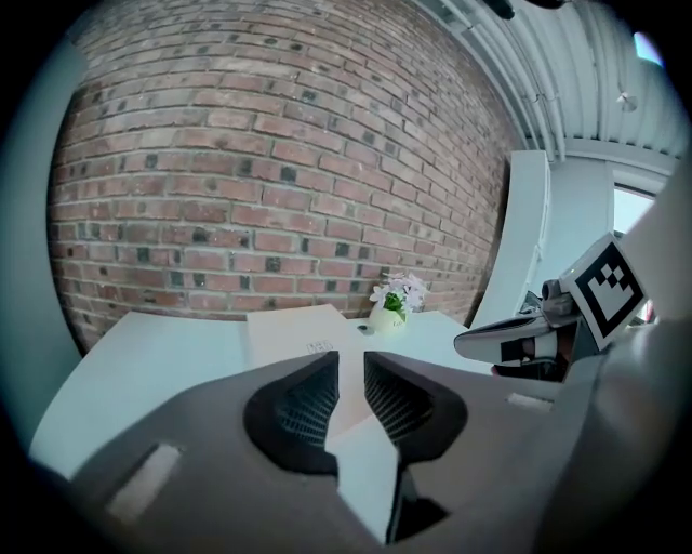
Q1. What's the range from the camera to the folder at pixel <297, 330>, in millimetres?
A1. Approx. 339 millimetres.

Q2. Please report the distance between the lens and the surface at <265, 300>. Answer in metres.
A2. Approx. 0.425 metres.

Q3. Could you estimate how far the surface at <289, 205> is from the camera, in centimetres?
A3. Approx. 37.6 centimetres.

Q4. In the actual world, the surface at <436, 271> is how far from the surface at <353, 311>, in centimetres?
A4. Approx. 43.9 centimetres.

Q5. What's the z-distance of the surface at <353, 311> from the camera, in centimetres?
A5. Approx. 56.5 centimetres.

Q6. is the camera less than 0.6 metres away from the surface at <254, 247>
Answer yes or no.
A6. Yes.

